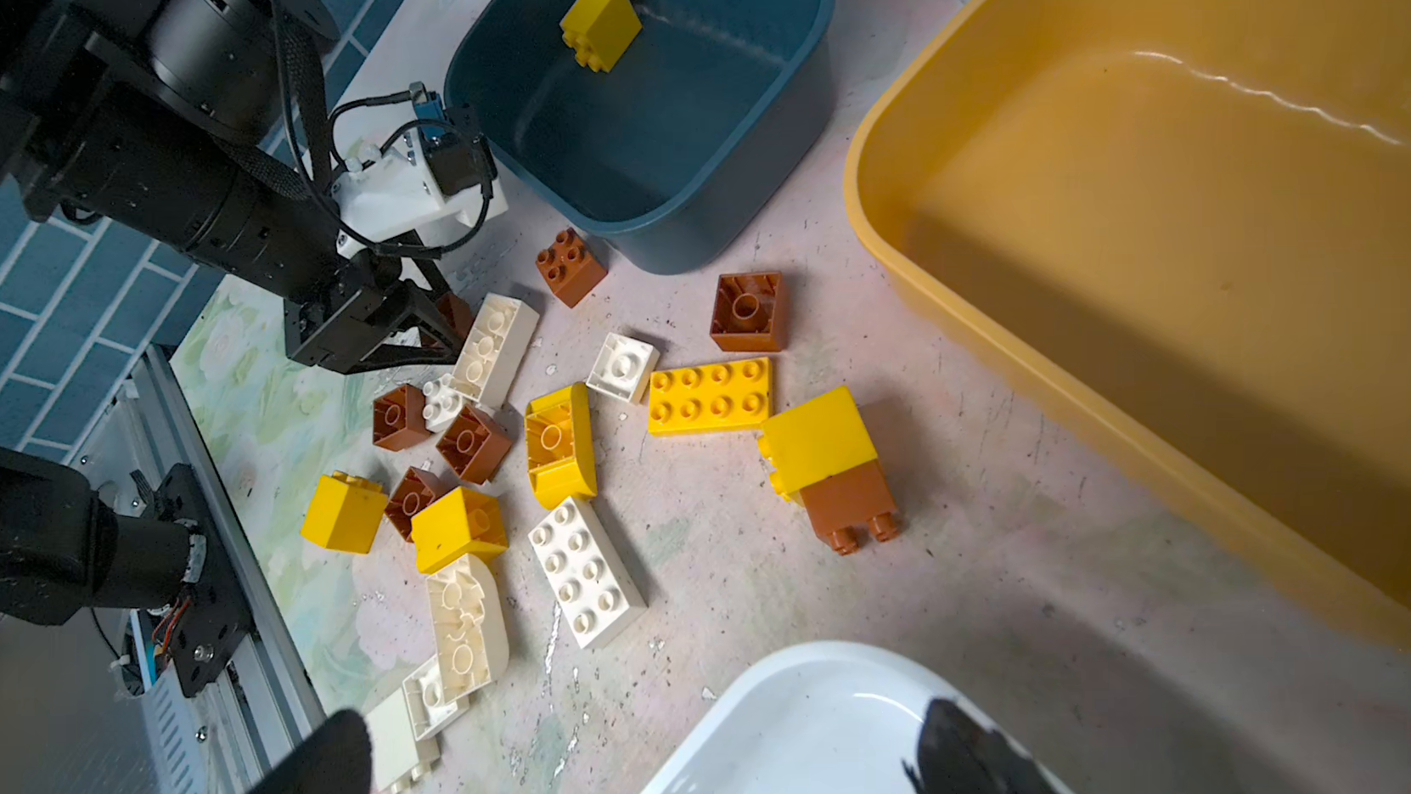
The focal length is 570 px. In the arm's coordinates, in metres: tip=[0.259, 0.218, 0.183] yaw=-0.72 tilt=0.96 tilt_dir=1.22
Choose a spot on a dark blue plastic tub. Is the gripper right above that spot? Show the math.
Dark blue plastic tub: pixel (655, 147)
Going straight down, the gripper lands at: (801, 697)
Offset right in the picture ≈ -0.061 m
Offset up in the picture ≈ 0.297 m
Picture right, in the arm's axes = (cos(yaw), sin(yaw)) = (cos(-0.72), sin(-0.72)) = (0.752, -0.659)
Picture up, in the arm's axes = (-sin(yaw), cos(yaw)) = (0.659, 0.752)
Move = offset right · picture right + offset up · picture up = -0.061 · (0.752, -0.659) + 0.297 · (0.659, 0.752) = (0.150, 0.264) m
Goal = tip + move = (0.259, 0.218) + (0.150, 0.264) = (0.409, 0.482) m
Length of the move = √(0.150² + 0.264²) = 0.304 m
Lined up (within 0.02 m)? 0.304 ≥ 0.02, so no
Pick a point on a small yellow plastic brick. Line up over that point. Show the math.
Small yellow plastic brick: pixel (706, 398)
Going straight down, the gripper lands at: (801, 697)
Offset right in the picture ≈ -0.036 m
Offset up in the picture ≈ 0.126 m
Picture right, in the arm's axes = (cos(yaw), sin(yaw)) = (cos(-0.72), sin(-0.72)) = (0.752, -0.659)
Picture up, in the arm's axes = (-sin(yaw), cos(yaw)) = (0.659, 0.752)
Move = offset right · picture right + offset up · picture up = -0.036 · (0.752, -0.659) + 0.126 · (0.659, 0.752) = (0.056, 0.118) m
Goal = tip + move = (0.259, 0.218) + (0.056, 0.118) = (0.315, 0.336) m
Length of the move = √(0.056² + 0.118²) = 0.131 m
Already lined up (within 0.02 m)? 0.131 ≥ 0.02, so no
